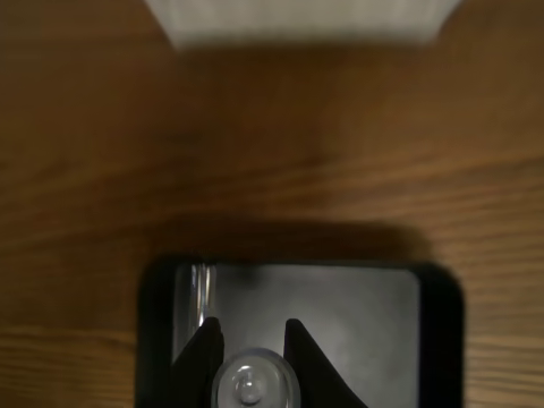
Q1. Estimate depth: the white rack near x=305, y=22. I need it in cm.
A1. 23.6 cm

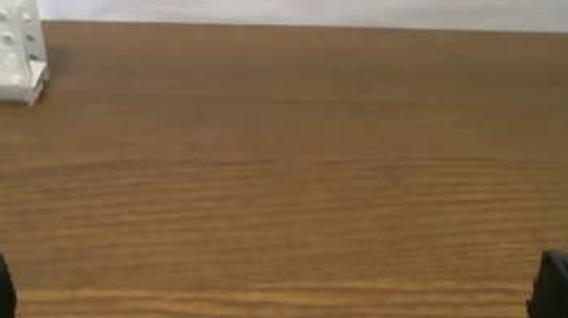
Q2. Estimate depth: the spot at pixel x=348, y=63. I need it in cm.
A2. 55.4 cm

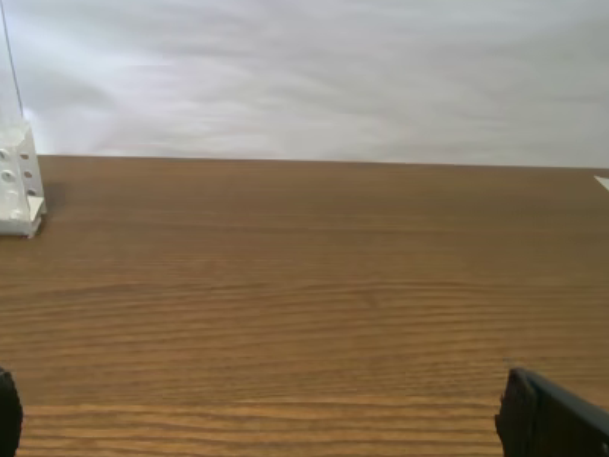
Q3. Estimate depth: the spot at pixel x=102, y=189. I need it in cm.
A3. 52.1 cm

